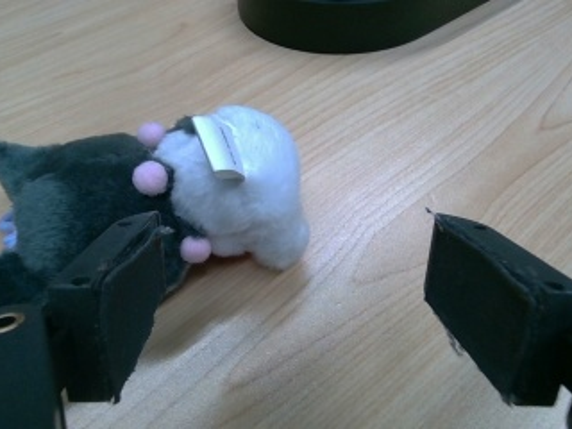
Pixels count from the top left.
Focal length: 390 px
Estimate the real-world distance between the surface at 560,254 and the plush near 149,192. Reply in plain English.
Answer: 0.153 m or so.
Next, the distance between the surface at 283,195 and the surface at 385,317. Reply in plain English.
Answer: 0.058 m or so.
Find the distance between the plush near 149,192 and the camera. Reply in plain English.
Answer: 0.117 m.
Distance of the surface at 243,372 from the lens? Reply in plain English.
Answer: I'd estimate 0.130 m.
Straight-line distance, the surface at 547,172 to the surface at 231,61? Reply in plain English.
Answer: Just about 0.180 m.
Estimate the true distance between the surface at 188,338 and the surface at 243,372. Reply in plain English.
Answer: Close to 0.024 m.
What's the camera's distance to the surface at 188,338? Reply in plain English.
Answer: The depth is 0.138 m.
